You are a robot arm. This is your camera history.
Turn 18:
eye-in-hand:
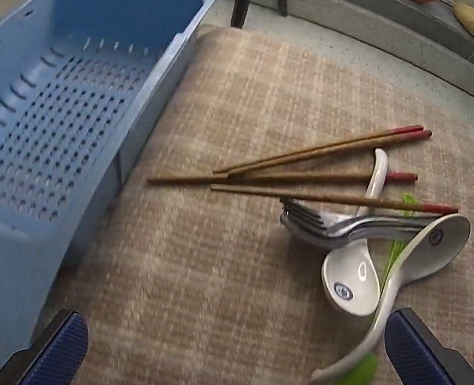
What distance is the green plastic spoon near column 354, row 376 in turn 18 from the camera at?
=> Its depth is about 18.5 centimeters.
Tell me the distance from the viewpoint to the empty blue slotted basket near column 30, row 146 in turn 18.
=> Roughly 26.0 centimeters from the viewpoint.
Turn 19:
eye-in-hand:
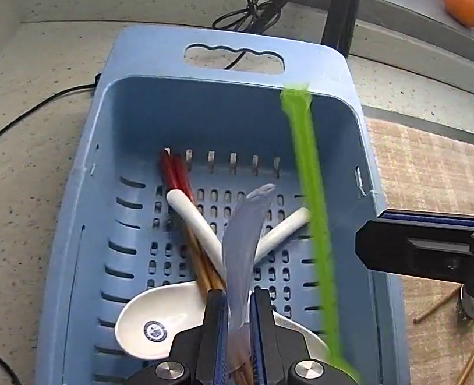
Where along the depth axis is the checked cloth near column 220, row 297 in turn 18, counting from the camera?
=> Close to 20.3 centimeters.
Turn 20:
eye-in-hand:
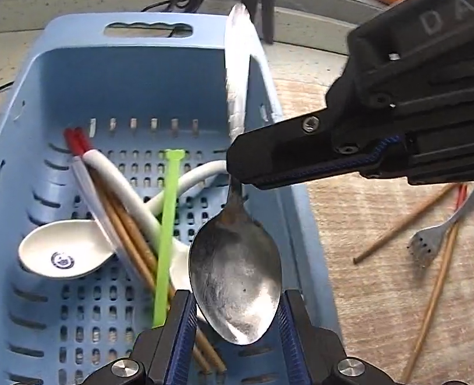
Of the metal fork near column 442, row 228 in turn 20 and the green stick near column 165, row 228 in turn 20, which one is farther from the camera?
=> It would be the metal fork.
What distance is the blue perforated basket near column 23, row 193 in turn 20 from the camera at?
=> 20.2 centimeters.
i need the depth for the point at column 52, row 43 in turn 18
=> About 32.0 centimeters.
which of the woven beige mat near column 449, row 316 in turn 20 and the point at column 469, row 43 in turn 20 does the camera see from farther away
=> The woven beige mat near column 449, row 316 in turn 20 is deeper.
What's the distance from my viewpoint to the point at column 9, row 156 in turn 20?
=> It's about 18.3 centimeters away.
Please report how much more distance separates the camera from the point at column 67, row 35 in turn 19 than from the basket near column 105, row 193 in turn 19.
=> by 13.0 centimeters
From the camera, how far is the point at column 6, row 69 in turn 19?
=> Depth: 30.9 centimeters.
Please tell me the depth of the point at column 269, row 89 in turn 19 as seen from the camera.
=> It's roughly 23.3 centimeters from the lens.
